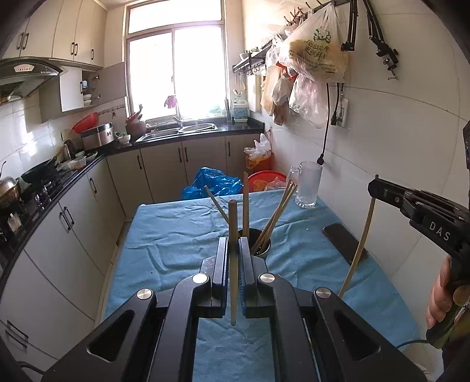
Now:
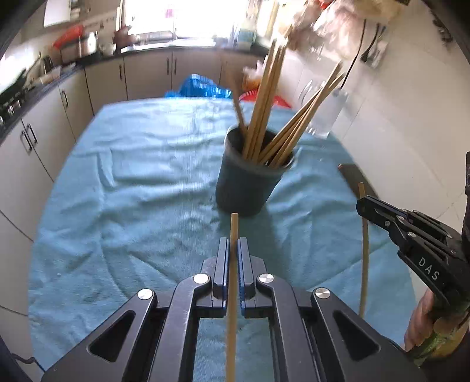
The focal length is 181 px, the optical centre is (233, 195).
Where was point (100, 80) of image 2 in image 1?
[122, 168]
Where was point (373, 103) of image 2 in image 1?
[349, 160]
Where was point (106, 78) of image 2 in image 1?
[127, 166]
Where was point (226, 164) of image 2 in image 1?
hidden
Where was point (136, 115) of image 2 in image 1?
[168, 215]
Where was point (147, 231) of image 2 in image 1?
hidden
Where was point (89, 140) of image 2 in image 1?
[137, 236]
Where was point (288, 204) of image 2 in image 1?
[280, 269]
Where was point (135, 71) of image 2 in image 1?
[152, 160]
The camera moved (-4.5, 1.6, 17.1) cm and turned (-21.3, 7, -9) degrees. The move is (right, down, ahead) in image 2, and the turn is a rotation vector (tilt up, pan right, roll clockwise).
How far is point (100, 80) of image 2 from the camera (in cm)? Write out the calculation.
Same point in image 1: (122, 168)
Lens distortion: too large to triangulate
Depth by eye ≈ 88.3 cm
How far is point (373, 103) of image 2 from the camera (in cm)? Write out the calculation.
Same point in image 1: (349, 160)
Lens distortion: too large to triangulate
Depth by eye ≈ 41.3 cm
